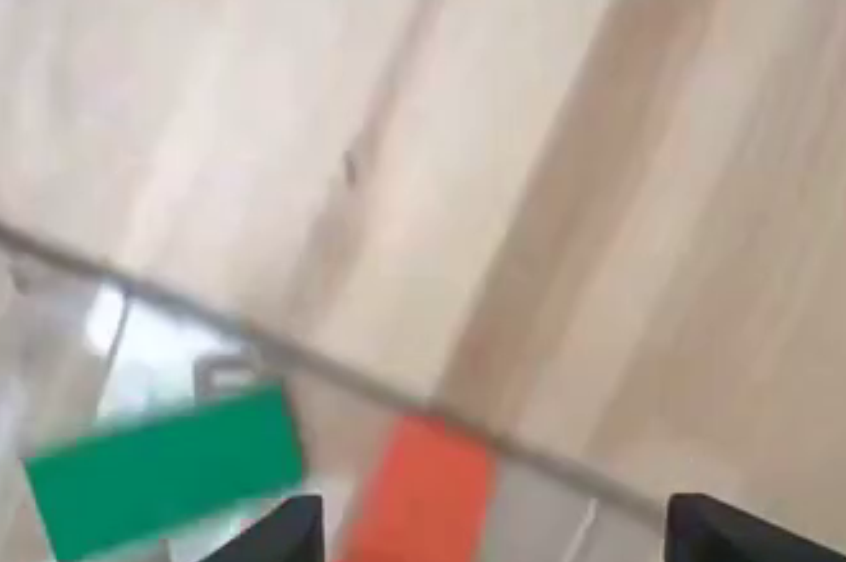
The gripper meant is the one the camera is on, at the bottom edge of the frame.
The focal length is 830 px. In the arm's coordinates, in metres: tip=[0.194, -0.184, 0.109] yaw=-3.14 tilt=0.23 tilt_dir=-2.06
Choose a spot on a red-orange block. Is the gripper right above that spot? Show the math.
Red-orange block: pixel (417, 519)
Spot straight below the gripper: (400, 396)
Offset right in the image: about 0.001 m
Offset up in the image: about -0.027 m
Image right, in the arm's axes = (cos(yaw), sin(yaw)) = (cos(-3.14), sin(-3.14)) = (-1.000, -0.002)
Image up, in the arm's axes = (-sin(yaw), cos(yaw)) = (0.002, -1.000)
Move = offset right * image right + offset up * image up = 0.001 * (-1.000, -0.002) + (-0.027) * (0.002, -1.000) = (-0.001, 0.027) m
Goal = tip + move = (0.194, -0.184) + (-0.001, 0.027) = (0.193, -0.157) m
Length of the move = sqrt((-0.001)^2 + 0.027^2) = 0.027 m
Lined up (within 0.02 m)? 0.027 >= 0.02, so no
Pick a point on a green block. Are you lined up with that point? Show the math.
Green block: pixel (167, 468)
Spot straight below the gripper: (400, 396)
Offset right in the image: about -0.062 m
Offset up in the image: about -0.015 m
Image right, in the arm's axes = (cos(yaw), sin(yaw)) = (cos(-3.14), sin(-3.14)) = (-1.000, -0.002)
Image up, in the arm's axes = (-sin(yaw), cos(yaw)) = (0.002, -1.000)
Move = offset right * image right + offset up * image up = -0.062 * (-1.000, -0.002) + (-0.015) * (0.002, -1.000) = (0.062, 0.015) m
Goal = tip + move = (0.194, -0.184) + (0.062, 0.015) = (0.256, -0.169) m
Length of the move = sqrt(0.062^2 + 0.015^2) = 0.064 m
Lined up (within 0.02 m)? 0.064 >= 0.02, so no
